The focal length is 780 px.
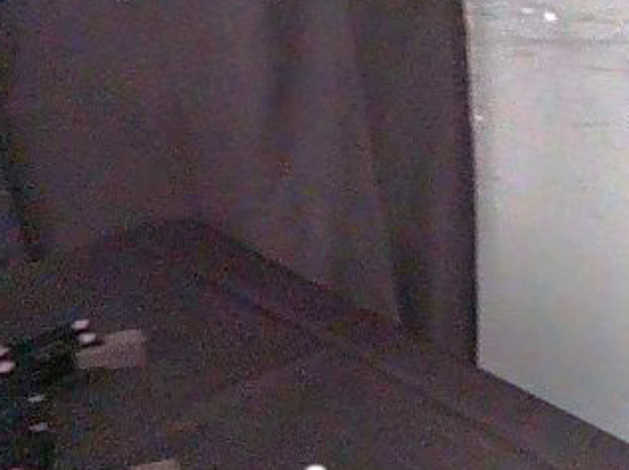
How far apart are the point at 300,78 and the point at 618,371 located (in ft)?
1.506

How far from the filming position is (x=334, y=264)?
933 mm

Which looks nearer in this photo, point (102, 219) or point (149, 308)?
point (149, 308)

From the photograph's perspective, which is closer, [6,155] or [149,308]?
[149,308]

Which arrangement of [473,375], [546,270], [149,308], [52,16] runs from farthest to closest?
[546,270]
[52,16]
[149,308]
[473,375]

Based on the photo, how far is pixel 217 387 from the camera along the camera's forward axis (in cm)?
56.5

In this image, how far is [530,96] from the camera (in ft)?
2.682

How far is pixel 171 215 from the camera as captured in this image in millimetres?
864

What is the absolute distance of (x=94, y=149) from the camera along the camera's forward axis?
79.5 centimetres

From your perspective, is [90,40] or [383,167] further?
[383,167]

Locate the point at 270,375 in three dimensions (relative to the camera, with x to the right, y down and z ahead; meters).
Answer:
(-0.032, 0.103, 0.571)

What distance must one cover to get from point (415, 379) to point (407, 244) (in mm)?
385

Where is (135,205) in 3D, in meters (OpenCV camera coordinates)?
(-0.195, -0.032, 0.841)

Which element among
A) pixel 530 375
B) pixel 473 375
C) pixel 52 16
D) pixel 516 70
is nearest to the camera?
pixel 473 375

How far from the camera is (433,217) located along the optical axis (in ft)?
2.936

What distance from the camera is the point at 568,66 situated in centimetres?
77.0

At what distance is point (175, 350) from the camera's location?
616 mm

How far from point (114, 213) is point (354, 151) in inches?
10.84

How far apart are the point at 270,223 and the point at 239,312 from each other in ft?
0.835

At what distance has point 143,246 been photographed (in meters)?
0.803

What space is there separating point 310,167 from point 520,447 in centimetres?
47.3

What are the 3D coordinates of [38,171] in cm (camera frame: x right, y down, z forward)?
(-27.9, -6.4, 77.3)

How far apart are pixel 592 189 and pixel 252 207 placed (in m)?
0.358
